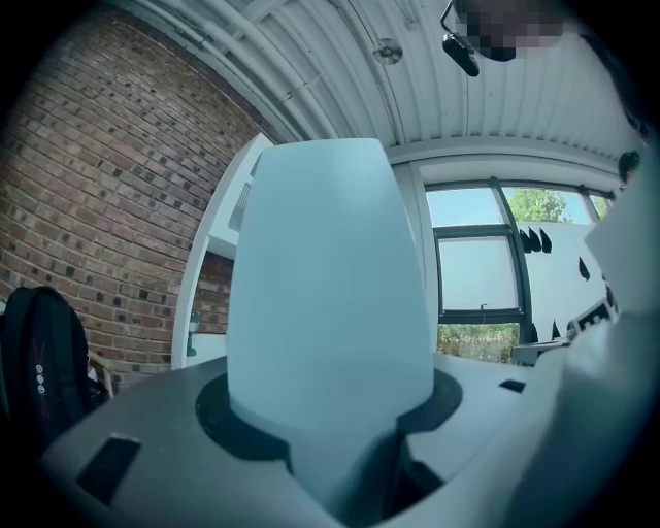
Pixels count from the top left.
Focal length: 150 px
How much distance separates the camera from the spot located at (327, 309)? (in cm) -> 6.4 centimeters.
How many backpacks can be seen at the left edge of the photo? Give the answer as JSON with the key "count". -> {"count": 1}
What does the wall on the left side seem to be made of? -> It seems to be made of bricks.
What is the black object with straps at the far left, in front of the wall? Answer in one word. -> Backpack
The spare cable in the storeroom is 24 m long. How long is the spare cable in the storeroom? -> 24 m long
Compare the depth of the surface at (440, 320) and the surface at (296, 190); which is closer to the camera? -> The surface at (296, 190).
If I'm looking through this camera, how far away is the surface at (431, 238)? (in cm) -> 120.6 centimeters.
